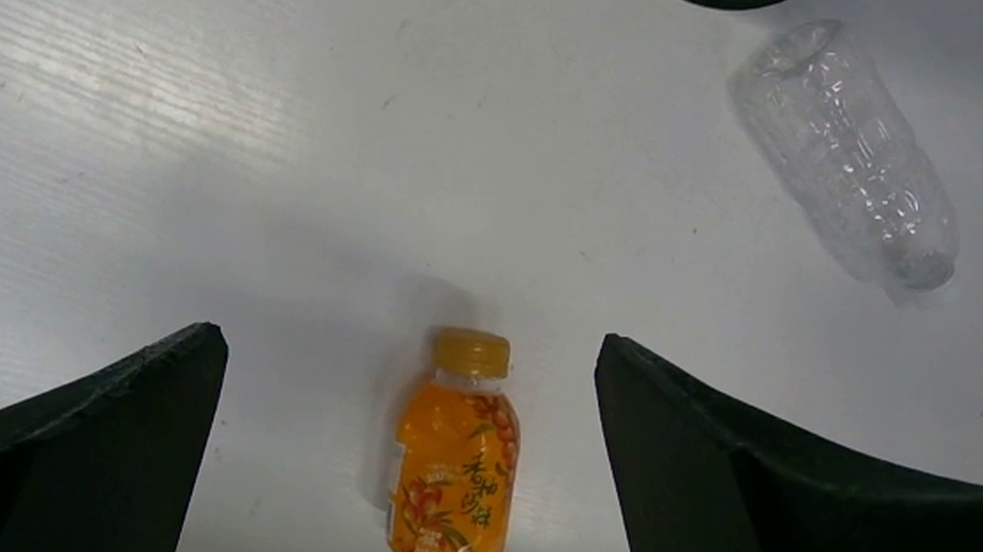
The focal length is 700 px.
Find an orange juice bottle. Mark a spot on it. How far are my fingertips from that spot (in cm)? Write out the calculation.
Where the fingertips would meet: at (407, 341), depth ≈ 14.9 cm
Orange juice bottle: at (457, 432), depth ≈ 33.8 cm
Ahead = object depth - fingertip depth = 33.8 - 14.9 = 18.9 cm
Right of the fingertips ≈ 1.7 cm
Down from the fingertips ≈ 6.6 cm
Total distance = sqrt(ahead^2 + right^2 + down^2) = sqrt(18.9^2 + 1.7^2 + 6.6^2) = 20.1 cm
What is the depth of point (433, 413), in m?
0.344
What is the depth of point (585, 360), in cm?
41.1
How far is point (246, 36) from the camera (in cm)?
32.5
